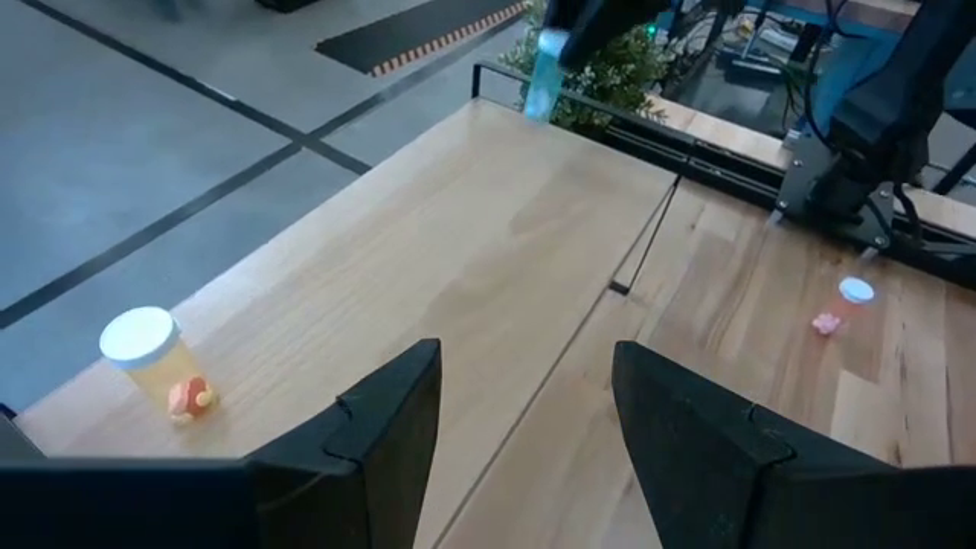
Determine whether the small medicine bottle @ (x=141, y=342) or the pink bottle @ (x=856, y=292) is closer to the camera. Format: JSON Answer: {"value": "small medicine bottle"}
